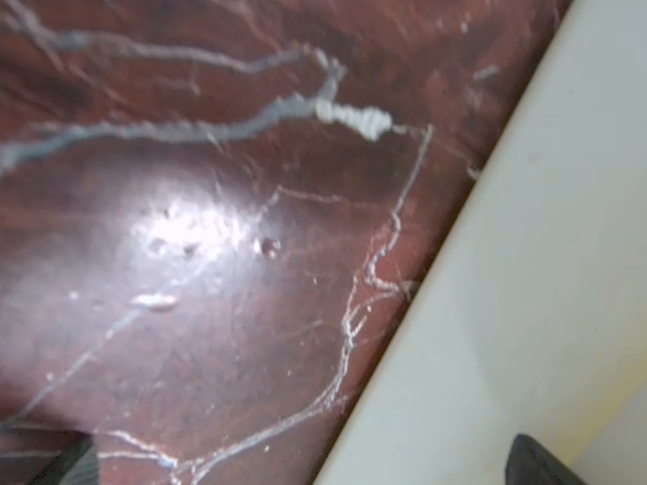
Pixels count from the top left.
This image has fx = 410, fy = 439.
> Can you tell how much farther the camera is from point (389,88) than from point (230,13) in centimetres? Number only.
2.5
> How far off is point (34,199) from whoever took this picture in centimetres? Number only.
6.1
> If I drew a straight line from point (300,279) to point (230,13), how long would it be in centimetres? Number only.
6.0
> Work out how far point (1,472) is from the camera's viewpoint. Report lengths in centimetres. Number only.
8.5
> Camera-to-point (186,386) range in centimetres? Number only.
10.2
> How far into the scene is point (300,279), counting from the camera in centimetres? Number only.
10.3
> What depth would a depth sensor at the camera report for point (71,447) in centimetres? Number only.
8.7
